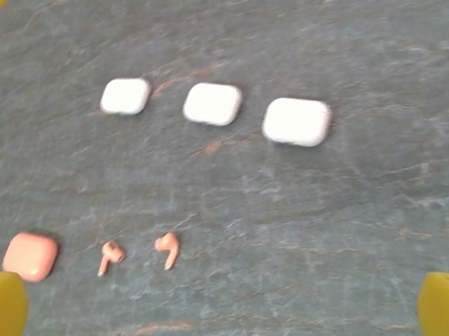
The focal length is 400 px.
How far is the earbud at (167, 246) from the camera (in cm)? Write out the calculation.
Physical size ≈ 2.5 cm
Edge pixels: (163, 236), (174, 261)
Size in the image = √((174 − 163)² + (261 − 236)²) = 27 px
Depth = focal length × physical size / size in the image = 400 × 2.5 / 27 = 37.0 cm
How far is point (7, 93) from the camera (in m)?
0.58
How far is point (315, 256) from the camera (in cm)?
32.3
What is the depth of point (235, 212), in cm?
36.6
